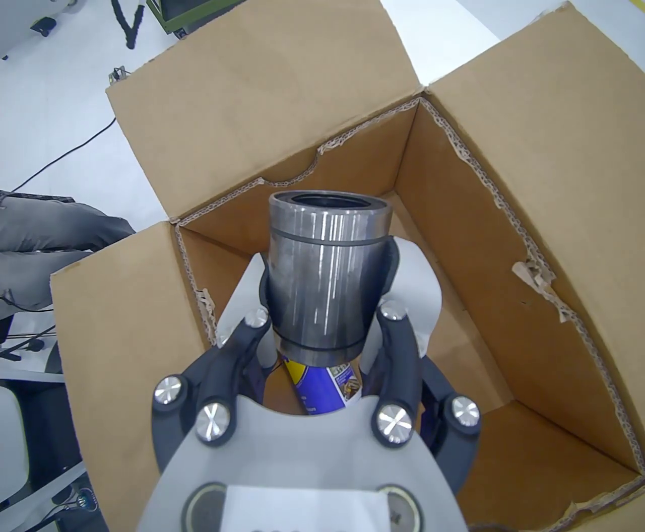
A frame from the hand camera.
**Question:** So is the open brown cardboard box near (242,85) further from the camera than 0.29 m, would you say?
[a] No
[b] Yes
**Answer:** a

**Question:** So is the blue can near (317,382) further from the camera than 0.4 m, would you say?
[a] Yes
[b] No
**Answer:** b

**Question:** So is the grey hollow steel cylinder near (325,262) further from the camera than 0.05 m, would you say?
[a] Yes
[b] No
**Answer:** a

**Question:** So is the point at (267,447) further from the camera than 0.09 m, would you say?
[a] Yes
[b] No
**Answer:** b

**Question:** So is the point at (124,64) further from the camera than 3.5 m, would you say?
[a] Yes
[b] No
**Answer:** b

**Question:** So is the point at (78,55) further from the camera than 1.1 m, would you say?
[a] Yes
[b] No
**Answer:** a

